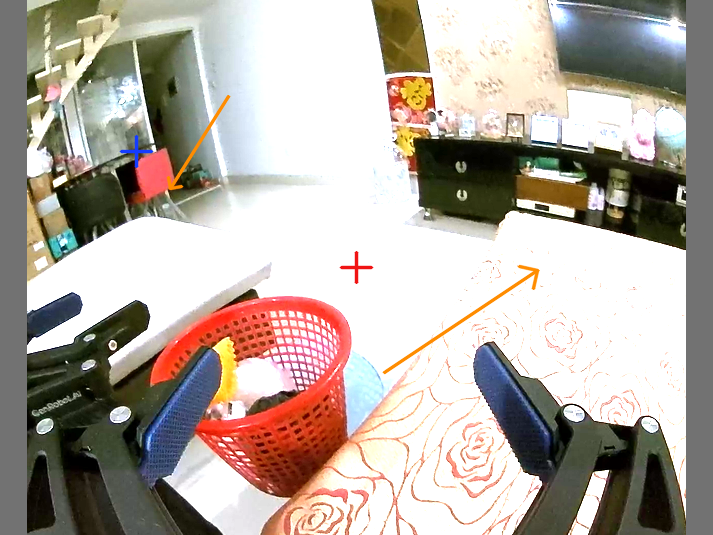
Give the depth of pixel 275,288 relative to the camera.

The distance from the camera to pixel 275,288 is 1.29 m.

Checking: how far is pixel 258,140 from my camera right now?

Pixel 258,140 appears at a camera distance of 2.86 m.

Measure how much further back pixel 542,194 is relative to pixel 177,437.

The camera's distance to pixel 542,194 is greater than its distance to pixel 177,437 by 1.16 m.

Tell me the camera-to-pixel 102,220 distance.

Pixel 102,220 lies at roughly 1.75 m from the camera.

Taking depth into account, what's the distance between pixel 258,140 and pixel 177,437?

Measured point to point, pixel 258,140 and pixel 177,437 are 3.21 m apart.

